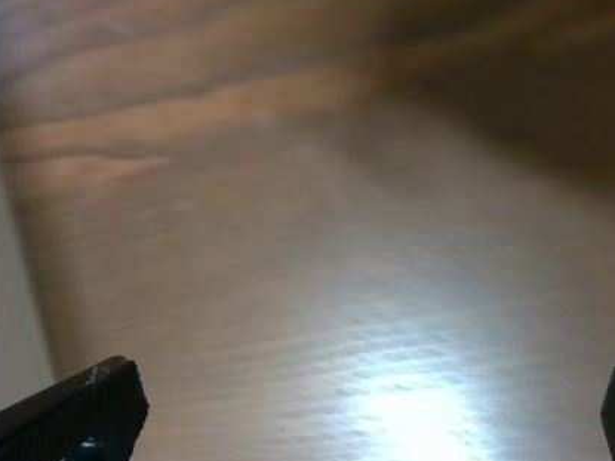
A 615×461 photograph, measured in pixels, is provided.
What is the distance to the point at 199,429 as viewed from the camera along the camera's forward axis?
21.0cm

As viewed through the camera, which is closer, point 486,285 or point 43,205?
point 486,285

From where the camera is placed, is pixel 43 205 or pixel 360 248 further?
pixel 43 205

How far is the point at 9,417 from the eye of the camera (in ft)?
0.239

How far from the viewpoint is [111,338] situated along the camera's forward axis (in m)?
0.219

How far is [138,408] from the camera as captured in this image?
10.1 centimetres

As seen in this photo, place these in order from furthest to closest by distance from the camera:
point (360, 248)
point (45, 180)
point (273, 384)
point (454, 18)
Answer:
1. point (45, 180)
2. point (273, 384)
3. point (360, 248)
4. point (454, 18)

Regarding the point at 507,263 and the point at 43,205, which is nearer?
the point at 507,263

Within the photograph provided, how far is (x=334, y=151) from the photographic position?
0.172 m

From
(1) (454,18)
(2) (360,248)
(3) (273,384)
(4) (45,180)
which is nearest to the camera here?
(1) (454,18)

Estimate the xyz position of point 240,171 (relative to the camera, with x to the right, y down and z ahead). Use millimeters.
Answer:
(-24, -22, 186)

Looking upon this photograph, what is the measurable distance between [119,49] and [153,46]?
0.016 meters

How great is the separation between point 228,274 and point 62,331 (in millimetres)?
89

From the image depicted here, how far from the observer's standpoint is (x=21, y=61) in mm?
215

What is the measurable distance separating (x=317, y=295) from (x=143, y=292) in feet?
0.254

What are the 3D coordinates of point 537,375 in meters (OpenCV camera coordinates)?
(0.079, 0.050, 0.157)

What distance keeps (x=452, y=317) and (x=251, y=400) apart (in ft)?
0.294

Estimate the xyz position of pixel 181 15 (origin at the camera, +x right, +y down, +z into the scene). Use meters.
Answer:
(-0.046, -0.080, 0.185)

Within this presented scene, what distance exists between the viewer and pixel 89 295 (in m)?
0.220

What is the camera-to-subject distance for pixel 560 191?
0.146 m

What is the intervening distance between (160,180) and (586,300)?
0.163 metres

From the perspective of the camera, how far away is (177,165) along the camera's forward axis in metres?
0.195

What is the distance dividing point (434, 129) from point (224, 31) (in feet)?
0.280
